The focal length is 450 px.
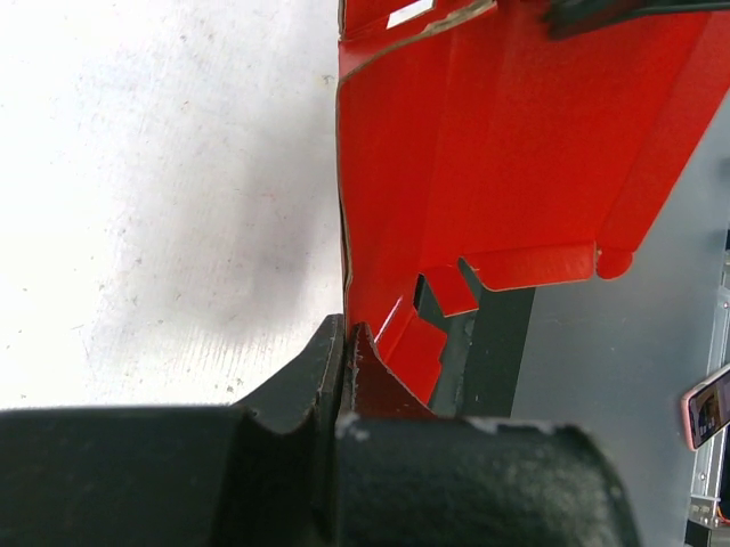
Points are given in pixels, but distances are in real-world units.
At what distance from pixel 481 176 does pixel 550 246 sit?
0.063 metres

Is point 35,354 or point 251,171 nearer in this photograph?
point 35,354

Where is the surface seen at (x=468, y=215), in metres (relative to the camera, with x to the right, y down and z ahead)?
(0.046, -0.028, 0.197)

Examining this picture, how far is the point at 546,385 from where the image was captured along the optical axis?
1.480 ft

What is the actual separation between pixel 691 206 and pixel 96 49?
2.242 ft

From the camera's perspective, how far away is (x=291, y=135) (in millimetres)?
322

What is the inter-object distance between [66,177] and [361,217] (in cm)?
21.3

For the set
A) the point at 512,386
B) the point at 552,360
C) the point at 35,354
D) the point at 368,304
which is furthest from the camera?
the point at 552,360

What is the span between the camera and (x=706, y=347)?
1.998 ft

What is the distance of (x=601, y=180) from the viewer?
0.203m

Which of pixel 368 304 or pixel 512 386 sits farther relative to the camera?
pixel 512 386

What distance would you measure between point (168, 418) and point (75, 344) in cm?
27.3

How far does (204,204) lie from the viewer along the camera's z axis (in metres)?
0.293

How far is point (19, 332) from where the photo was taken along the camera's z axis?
0.805 feet

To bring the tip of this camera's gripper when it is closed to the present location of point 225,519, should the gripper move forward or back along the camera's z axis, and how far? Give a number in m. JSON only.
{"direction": "back", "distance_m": 0.115}

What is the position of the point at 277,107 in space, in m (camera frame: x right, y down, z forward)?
(-0.060, -0.121, 0.317)

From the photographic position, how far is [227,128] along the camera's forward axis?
30.0cm

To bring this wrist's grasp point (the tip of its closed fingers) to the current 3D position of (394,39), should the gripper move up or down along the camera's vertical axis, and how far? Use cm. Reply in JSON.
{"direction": "up", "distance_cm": 7.6}

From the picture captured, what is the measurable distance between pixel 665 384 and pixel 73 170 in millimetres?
657

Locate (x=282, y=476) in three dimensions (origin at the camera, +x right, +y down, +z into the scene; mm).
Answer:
(-9, 23, 51)

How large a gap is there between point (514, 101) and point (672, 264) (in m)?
0.522

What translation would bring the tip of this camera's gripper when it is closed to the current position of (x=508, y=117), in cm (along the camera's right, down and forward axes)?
(6.2, -8.0, 2.5)

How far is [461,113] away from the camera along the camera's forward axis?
0.552ft

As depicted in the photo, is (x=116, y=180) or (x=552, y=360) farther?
(x=552, y=360)

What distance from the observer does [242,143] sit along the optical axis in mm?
305

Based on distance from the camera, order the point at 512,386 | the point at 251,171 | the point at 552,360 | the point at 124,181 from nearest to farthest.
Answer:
the point at 124,181 → the point at 251,171 → the point at 512,386 → the point at 552,360

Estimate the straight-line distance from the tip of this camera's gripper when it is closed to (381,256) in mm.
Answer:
28
